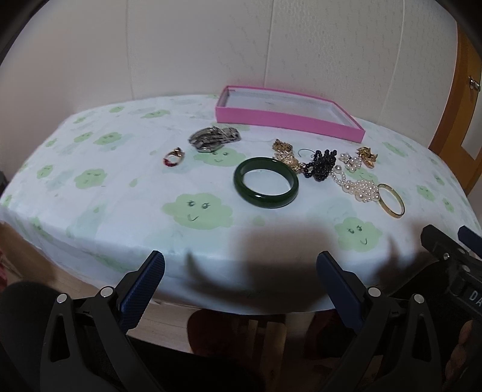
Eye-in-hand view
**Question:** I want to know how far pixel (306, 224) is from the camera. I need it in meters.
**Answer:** Around 0.170 m

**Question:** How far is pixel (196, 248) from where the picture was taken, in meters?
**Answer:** Around 0.147 m

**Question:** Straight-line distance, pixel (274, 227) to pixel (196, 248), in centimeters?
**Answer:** Around 7.1 cm

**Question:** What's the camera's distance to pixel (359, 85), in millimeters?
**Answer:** Around 374 mm

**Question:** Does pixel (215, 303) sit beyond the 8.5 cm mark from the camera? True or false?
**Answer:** True

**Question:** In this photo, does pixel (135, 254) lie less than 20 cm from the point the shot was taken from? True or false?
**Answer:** True

